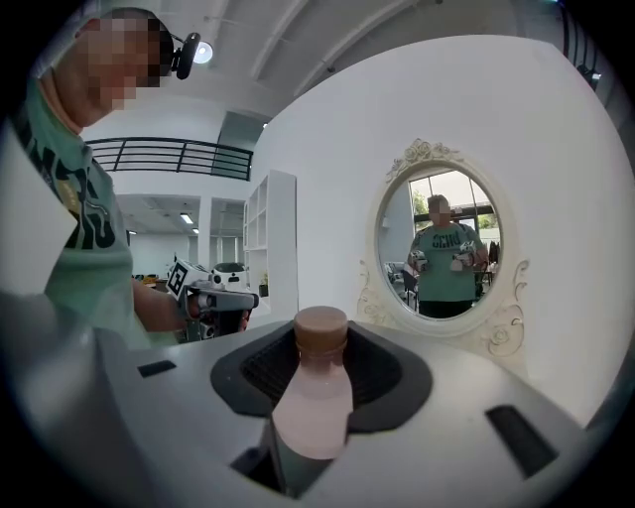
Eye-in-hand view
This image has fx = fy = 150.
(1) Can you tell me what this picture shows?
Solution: A fisheye view from a gripper device shows a bottle held between dark jaws, with a person in a green shirt on the left and an ornate mirror on a white wall reflecting someone holding devices.
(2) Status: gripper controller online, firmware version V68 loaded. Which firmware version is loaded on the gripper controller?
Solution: Version V68.
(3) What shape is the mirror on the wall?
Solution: The mirror is oval.
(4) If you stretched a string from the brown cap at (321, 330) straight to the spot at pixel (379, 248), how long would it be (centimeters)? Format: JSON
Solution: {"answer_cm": 62.2}
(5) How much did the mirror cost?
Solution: I can't tell from a photo.
